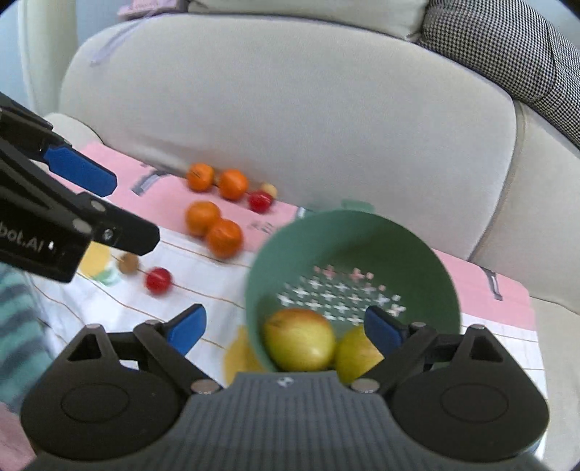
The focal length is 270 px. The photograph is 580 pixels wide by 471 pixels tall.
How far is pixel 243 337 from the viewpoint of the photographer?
25.8 centimetres

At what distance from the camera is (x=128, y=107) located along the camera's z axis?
402 millimetres

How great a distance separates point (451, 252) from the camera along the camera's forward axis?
15.34 inches

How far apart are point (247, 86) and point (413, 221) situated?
32.0 cm

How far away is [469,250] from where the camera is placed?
38.2 cm

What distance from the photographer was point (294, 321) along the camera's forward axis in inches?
8.78

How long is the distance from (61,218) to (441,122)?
41.5 cm

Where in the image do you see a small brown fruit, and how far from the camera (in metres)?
(128,262), 0.279 metres

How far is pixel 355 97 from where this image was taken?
0.33 metres

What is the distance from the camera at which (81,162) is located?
0.429 ft

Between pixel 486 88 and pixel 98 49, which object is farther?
pixel 98 49

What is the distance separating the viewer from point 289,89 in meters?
0.34

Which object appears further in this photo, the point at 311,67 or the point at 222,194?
the point at 222,194

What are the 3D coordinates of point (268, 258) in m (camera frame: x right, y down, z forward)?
(-0.018, 0.013, 0.253)

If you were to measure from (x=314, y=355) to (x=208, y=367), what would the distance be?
0.332 ft

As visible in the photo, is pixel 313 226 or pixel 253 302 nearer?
pixel 253 302

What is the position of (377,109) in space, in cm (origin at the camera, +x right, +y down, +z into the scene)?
(12.3, -18.4, 32.7)

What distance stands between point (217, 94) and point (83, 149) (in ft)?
1.05
